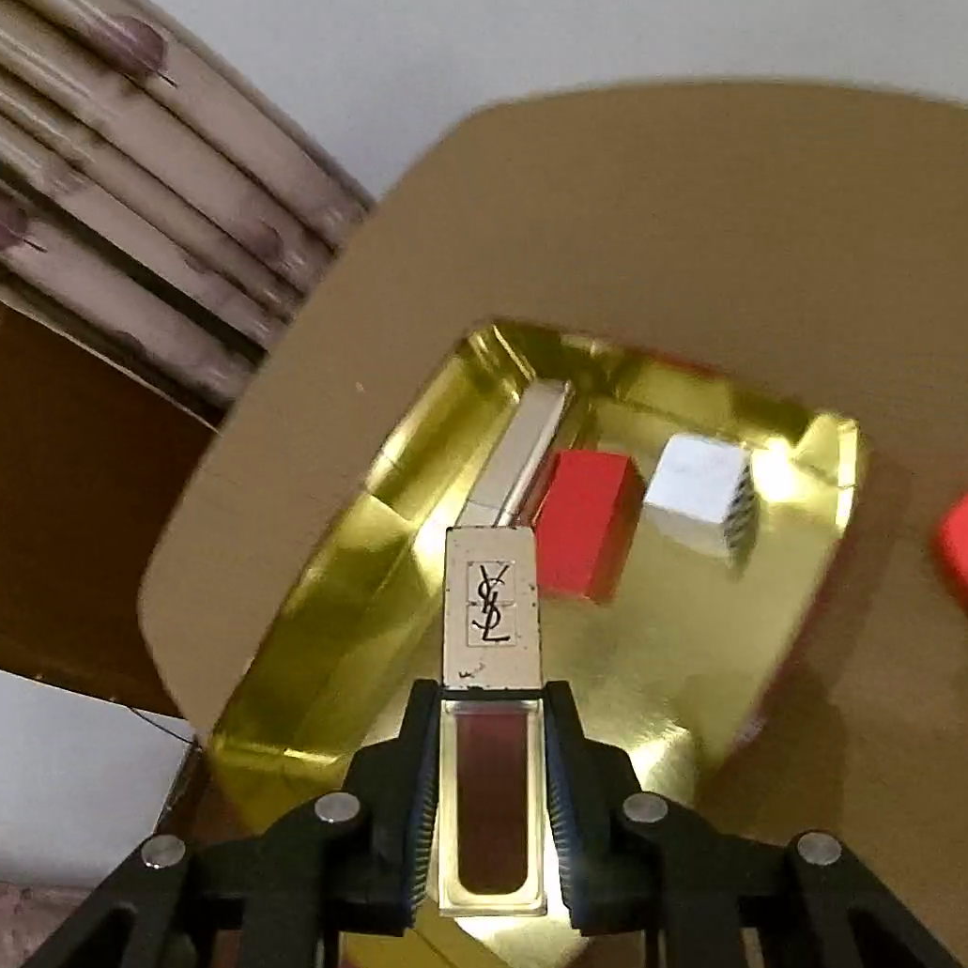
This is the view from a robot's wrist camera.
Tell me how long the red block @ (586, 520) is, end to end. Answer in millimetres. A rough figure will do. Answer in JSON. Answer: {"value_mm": 61}
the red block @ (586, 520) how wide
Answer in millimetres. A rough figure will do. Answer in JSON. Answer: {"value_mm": 40}
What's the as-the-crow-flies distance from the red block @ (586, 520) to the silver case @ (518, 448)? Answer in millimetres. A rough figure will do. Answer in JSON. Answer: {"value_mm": 49}
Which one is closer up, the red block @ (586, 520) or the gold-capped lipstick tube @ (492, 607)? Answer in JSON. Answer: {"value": "gold-capped lipstick tube"}
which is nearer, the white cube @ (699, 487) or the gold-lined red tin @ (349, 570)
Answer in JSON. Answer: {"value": "white cube"}
